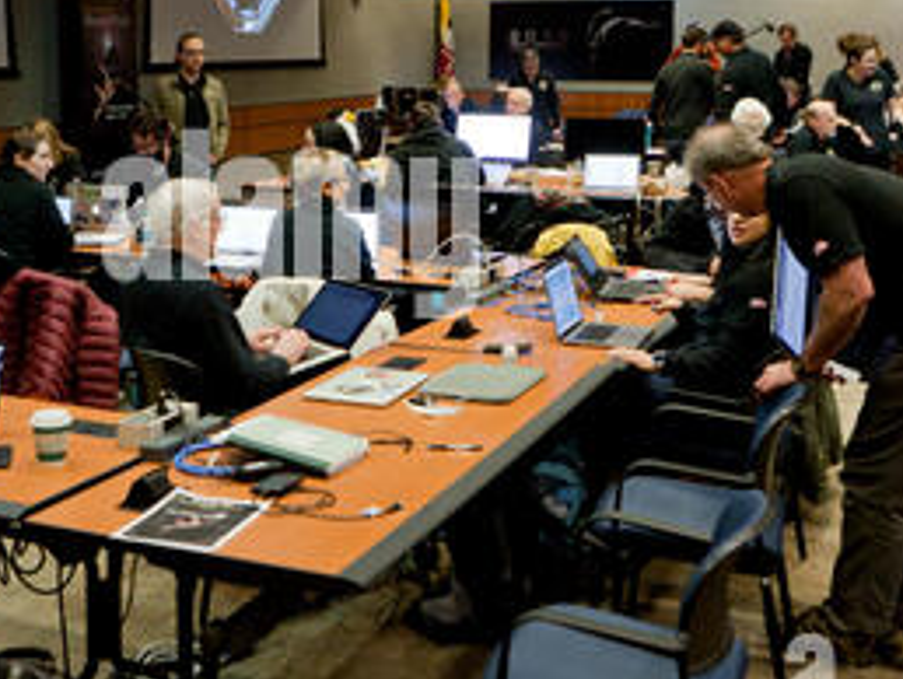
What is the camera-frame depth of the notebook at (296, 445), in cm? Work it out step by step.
Opposite edges: (229, 428), (360, 460)
Real span across the view ≈ 32.6 cm
Apparent span = √((360 − 229)² + (460 − 428)²) = 135 px
Focal length ≈ 1280 px
Distance from the camera = focal length × real span ÷ apparent span = 1280 × 32.6 ÷ 135 = 309.1 cm
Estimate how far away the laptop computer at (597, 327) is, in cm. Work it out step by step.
Opposite edges: (545, 272), (638, 345)
Real span across the view ≈ 41.7 cm
Apparent span = √((638 − 545)² + (345 − 272)²) = 118 px
Distance from the camera = focal length × real span ÷ apparent span = 1280 × 41.7 ÷ 118 = 452.3 cm
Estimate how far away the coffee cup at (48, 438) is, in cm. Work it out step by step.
Opposite edges: (51, 408), (51, 462)
Real span across the view ≈ 13.2 cm
Apparent span = 462 − 408 = 54 px
Distance from the camera = focal length × real span ÷ apparent span = 1280 × 13.2 ÷ 54 = 312.9 cm
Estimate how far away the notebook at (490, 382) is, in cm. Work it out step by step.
Opposite edges: (425, 381), (537, 384)
Real span across the view ≈ 33.5 cm
Apparent span = √((537 − 425)² + (384 − 381)²) = 112 px
Distance from the camera = focal length × real span ÷ apparent span = 1280 × 33.5 ÷ 112 = 382.9 cm
